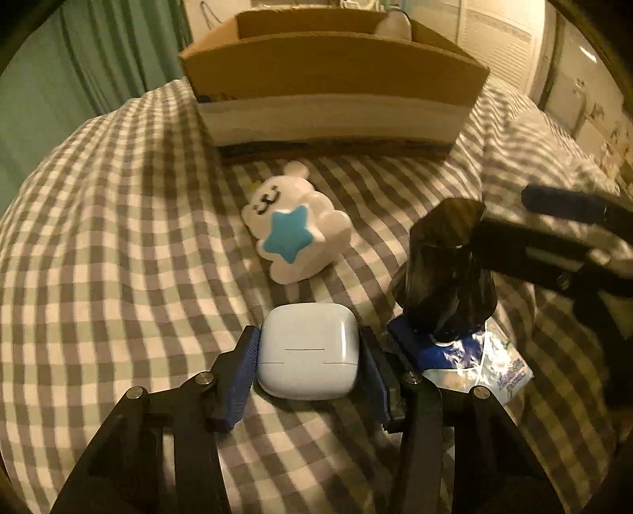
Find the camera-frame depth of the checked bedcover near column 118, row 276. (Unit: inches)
About 3.8 inches.
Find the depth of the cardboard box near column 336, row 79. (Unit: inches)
About 4.4 inches.
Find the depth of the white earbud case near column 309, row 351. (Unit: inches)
About 3.5 inches.
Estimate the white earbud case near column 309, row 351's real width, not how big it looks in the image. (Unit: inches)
I'd put it at 1.6 inches.
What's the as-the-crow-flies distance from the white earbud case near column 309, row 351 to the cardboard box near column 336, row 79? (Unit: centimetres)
I get 14.7 centimetres.
